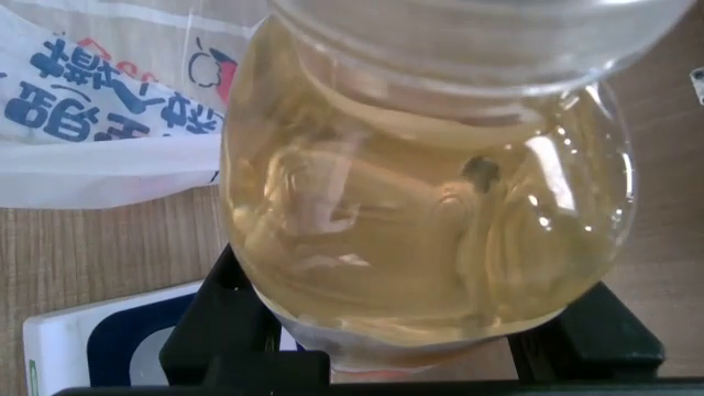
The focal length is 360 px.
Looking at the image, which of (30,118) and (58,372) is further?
(30,118)

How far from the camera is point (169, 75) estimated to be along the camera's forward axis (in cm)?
23.0

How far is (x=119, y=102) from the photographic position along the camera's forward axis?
0.655 ft

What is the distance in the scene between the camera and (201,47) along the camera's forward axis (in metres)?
0.25

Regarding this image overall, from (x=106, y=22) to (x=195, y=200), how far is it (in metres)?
0.12

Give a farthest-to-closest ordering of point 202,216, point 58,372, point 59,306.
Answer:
point 202,216 > point 59,306 > point 58,372

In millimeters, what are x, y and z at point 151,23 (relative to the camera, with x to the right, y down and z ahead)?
(-129, -114, 232)

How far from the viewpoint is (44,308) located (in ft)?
0.55

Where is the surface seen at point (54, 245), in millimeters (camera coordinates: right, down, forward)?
(-146, 24, 177)

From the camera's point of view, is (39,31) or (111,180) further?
(39,31)

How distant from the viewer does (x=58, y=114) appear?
0.18 m

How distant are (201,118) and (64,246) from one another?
0.343 feet

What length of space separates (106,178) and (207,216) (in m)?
0.11

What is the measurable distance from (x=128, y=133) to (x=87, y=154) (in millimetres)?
91

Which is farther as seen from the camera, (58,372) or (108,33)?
(108,33)

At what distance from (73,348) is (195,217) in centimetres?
10.6

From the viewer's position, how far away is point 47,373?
0.415ft

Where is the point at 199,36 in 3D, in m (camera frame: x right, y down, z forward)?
(-0.105, -0.114, 0.251)

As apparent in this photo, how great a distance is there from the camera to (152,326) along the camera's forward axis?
0.14 meters

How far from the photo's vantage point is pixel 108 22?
0.21 m

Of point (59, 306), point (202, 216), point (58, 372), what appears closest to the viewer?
point (58, 372)

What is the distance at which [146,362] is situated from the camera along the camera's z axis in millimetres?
140

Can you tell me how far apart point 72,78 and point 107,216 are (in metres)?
0.08
